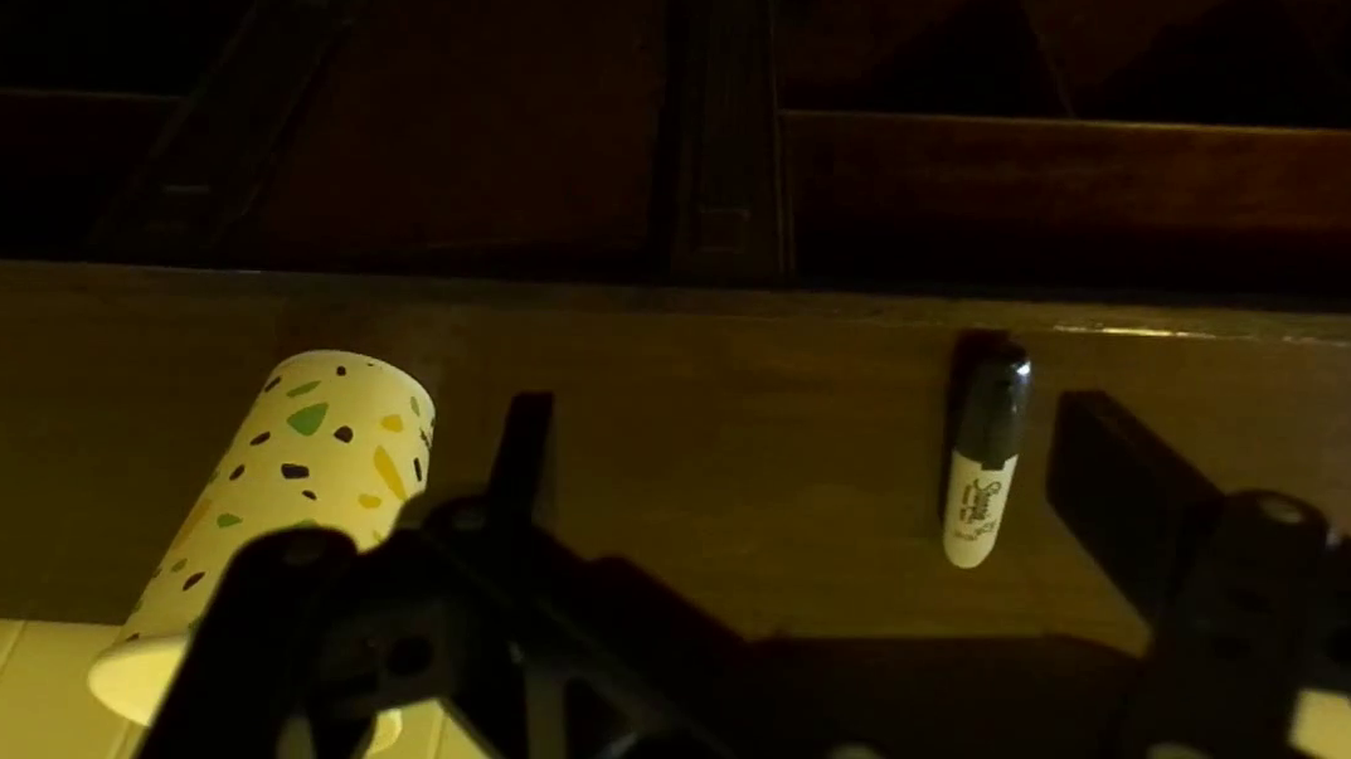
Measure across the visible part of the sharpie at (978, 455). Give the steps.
Real span ≈ 2.2 cm
Edge pixels: (951, 450), (1016, 463)
Span in the image = sqrt((1016 - 951)^2 + (463 - 450)^2) = 66 px
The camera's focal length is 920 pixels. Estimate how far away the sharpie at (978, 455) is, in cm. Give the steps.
Depth = focal length * real span / span in the image = 920 * 2.2 / 66 = 30.7 cm
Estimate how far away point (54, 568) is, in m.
0.45
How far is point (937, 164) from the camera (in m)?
0.38
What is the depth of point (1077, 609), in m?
0.42
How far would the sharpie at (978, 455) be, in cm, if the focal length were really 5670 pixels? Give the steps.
Depth = focal length * real span / span in the image = 5670 * 2.2 / 66 = 189.0 cm
